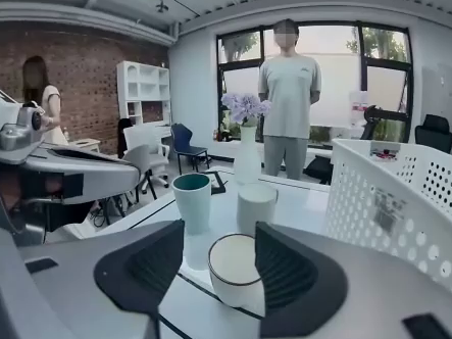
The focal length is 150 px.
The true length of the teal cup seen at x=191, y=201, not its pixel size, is 13.6 centimeters.
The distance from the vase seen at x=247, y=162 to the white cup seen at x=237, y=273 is 39.6 centimeters.
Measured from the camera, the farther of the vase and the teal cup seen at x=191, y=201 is the vase.
